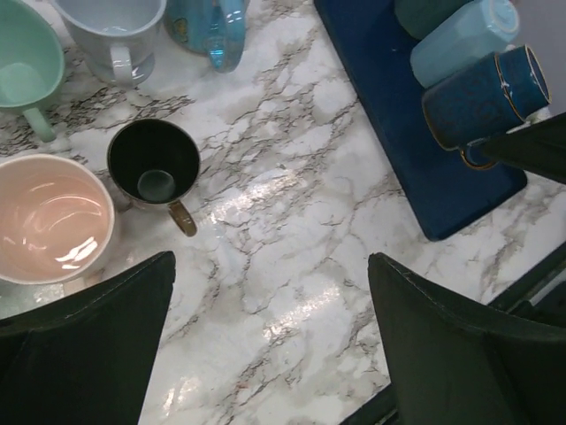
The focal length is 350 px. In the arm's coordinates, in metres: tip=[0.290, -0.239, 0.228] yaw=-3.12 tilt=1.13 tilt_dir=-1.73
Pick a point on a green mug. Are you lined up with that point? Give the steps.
Green mug: at (32, 61)
Going straight down, the gripper lands at: (205, 281)
Gap right in the image ≈ -0.166 m
Gap up in the image ≈ 0.192 m
Image right, in the arm's axes = (cos(yaw), sin(yaw)) = (cos(-3.12), sin(-3.12)) = (-1.000, -0.022)
Image up, in the arm's axes = (-sin(yaw), cos(yaw)) = (0.022, -1.000)
Move = gap right · image right + gap up · image up = -0.166 · (-1.000, -0.022) + 0.192 · (0.022, -1.000) = (0.170, -0.188) m
New position = tip + move = (0.290, -0.239) + (0.170, -0.188) = (0.460, -0.427) m
Distance to move = √(0.170² + (-0.188)²) = 0.253 m
Lined up (within 0.02 m)? 0.253 ≥ 0.02, so no
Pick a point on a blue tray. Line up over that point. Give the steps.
Blue tray: at (448, 195)
Going straight down, the gripper lands at: (205, 281)
Gap right in the image ≈ 0.316 m
Gap up in the image ≈ 0.116 m
Image right, in the arm's axes = (cos(yaw), sin(yaw)) = (cos(-3.12), sin(-3.12)) = (-1.000, -0.022)
Image up, in the arm's axes = (-sin(yaw), cos(yaw)) = (0.022, -1.000)
Move = gap right · image right + gap up · image up = 0.316 · (-1.000, -0.022) + 0.116 · (0.022, -1.000) = (-0.313, -0.123) m
New position = tip + move = (0.290, -0.239) + (-0.313, -0.123) = (-0.023, -0.362) m
Distance to move = √((-0.313)² + (-0.123)²) = 0.336 m
Lined up already (within 0.02 m)? 0.336 ≥ 0.02, so no
